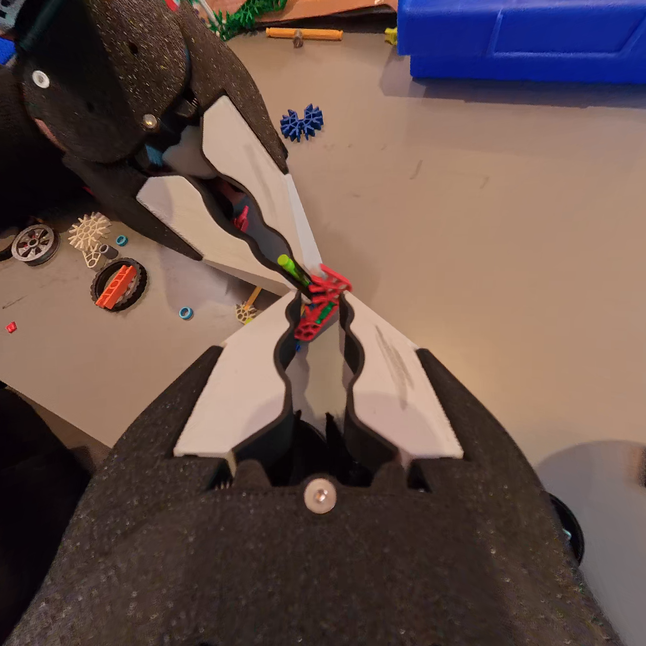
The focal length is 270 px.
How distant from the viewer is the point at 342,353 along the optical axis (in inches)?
6.73

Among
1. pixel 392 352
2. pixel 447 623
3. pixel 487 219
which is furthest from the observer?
pixel 487 219

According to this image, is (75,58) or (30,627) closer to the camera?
(30,627)

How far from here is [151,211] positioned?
13.5 cm

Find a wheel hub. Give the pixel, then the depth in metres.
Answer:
(33,244), 0.244 metres

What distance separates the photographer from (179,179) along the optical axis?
13.1cm

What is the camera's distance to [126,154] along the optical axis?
123mm

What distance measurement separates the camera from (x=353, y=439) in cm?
7.6

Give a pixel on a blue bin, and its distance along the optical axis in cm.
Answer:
[524,42], 17.5 cm

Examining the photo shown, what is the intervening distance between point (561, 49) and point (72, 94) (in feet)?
0.91

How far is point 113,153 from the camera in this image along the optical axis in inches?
4.84

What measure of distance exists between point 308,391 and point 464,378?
0.09 metres

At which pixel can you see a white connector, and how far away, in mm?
(89, 232), 238 mm

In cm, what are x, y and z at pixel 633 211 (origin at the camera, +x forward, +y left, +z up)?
(16.4, -18.8, 6.7)

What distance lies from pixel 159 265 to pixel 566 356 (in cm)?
28.2

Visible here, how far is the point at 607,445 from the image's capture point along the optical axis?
13.2cm

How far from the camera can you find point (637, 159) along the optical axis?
0.17m

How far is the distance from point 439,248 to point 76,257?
0.30 metres

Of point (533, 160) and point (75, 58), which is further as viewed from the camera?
point (533, 160)

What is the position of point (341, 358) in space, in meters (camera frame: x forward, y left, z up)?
(0.170, -0.012, -0.022)
